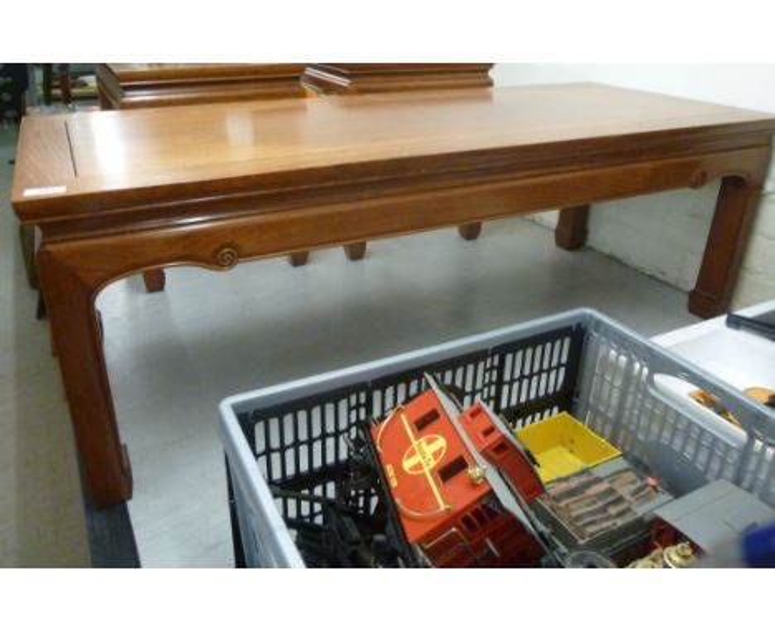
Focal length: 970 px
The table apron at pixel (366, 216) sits 121.2 cm from the camera.
